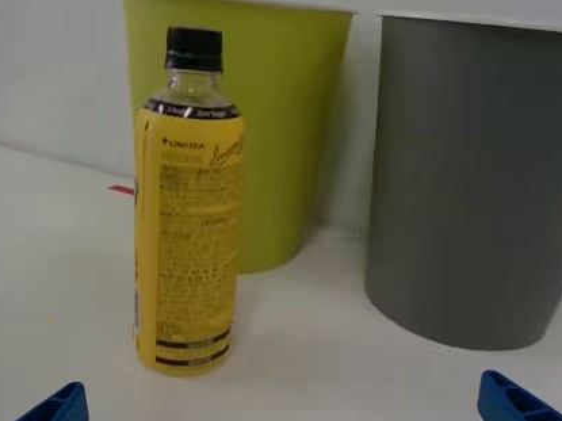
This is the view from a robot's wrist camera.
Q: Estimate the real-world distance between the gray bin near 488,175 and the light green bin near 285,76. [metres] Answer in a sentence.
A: Taking depth into account, the gray bin near 488,175 and the light green bin near 285,76 are 0.168 metres apart.
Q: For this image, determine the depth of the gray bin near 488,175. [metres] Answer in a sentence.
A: The distance from the camera to the gray bin near 488,175 is 0.342 metres.
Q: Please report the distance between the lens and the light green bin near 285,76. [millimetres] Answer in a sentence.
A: The depth of the light green bin near 285,76 is 406 millimetres.
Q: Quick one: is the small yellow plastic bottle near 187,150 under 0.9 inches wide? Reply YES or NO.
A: NO.
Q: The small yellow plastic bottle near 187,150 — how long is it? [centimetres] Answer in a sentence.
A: Tip to tip, the small yellow plastic bottle near 187,150 measures about 20.3 centimetres.
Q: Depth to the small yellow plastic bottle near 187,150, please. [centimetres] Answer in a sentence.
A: In this image, the depth of the small yellow plastic bottle near 187,150 is roughly 27.7 centimetres.
